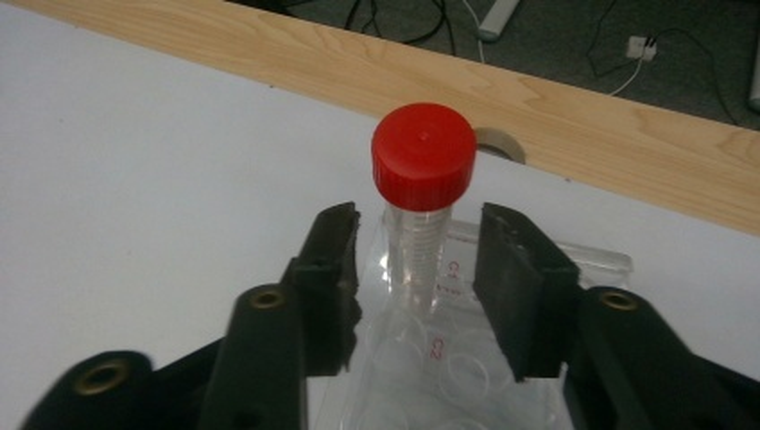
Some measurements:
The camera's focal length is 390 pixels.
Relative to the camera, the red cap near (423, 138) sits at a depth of 7.5 cm.
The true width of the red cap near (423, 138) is 1.9 cm.
